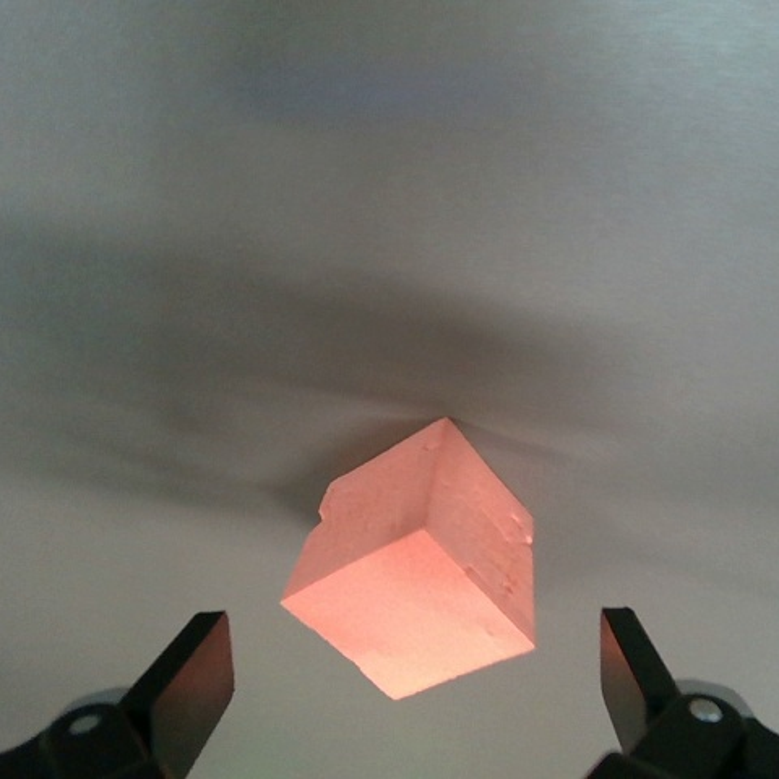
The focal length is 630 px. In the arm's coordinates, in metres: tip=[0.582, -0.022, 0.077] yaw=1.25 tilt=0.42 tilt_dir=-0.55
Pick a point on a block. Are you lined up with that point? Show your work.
Block: at (413, 576)
Spot straight below the gripper: (429, 553)
Offset right in the image ≈ -0.005 m
Offset up in the image ≈ -0.010 m
Image right, in the arm's axes = (cos(yaw), sin(yaw)) = (cos(1.25), sin(1.25)) = (0.315, 0.949)
Image up, in the arm's axes = (-sin(yaw), cos(yaw)) = (-0.949, 0.315)
Move = offset right * image right + offset up * image up = -0.005 * (0.315, 0.949) + (-0.010) * (-0.949, 0.315) = (0.008, -0.008) m
Goal = tip + move = (0.582, -0.022) + (0.008, -0.008) = (0.590, -0.030) m
Distance to move = sqrt(0.008^2 + (-0.008)^2) = 0.011 m
Lined up (within 0.02 m)? 0.011 < 0.02, so yes
